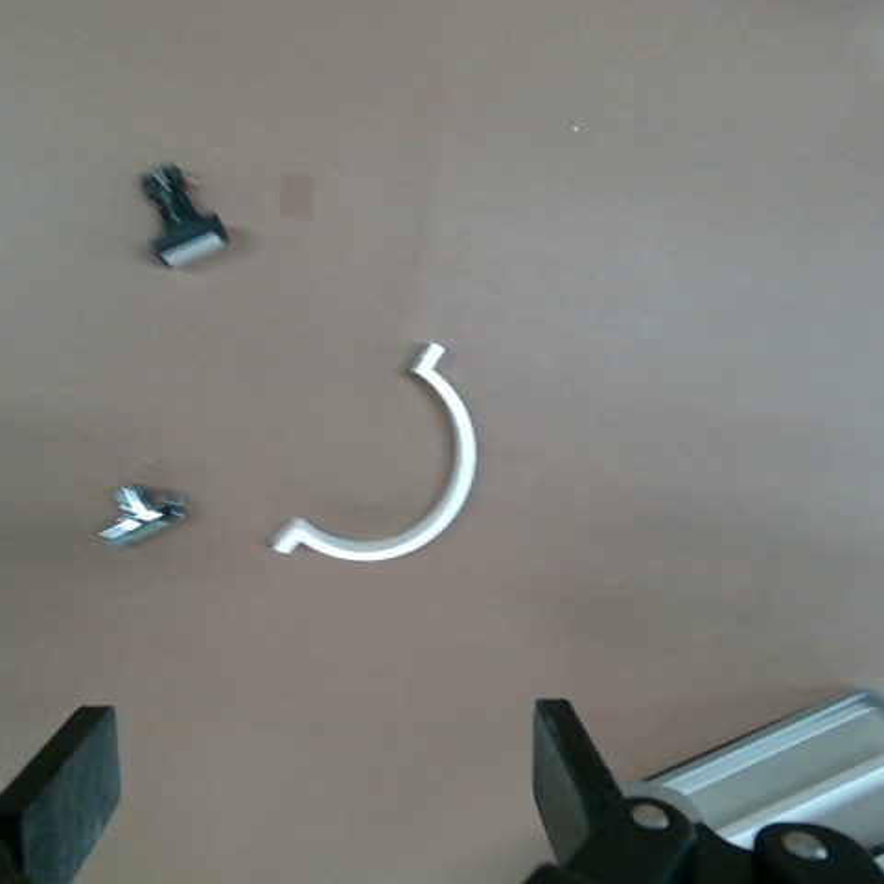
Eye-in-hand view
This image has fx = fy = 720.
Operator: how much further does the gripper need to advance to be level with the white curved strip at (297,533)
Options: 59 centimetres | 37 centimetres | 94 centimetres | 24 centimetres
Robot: 37 centimetres
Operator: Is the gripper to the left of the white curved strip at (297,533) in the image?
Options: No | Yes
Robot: No
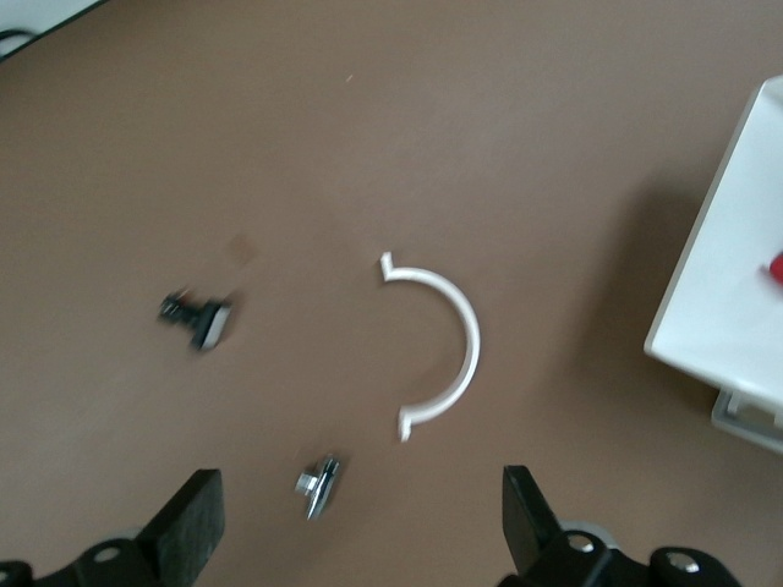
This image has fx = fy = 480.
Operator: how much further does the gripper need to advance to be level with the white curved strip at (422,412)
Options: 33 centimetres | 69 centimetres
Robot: 33 centimetres
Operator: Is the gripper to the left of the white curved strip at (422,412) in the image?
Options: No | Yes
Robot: Yes
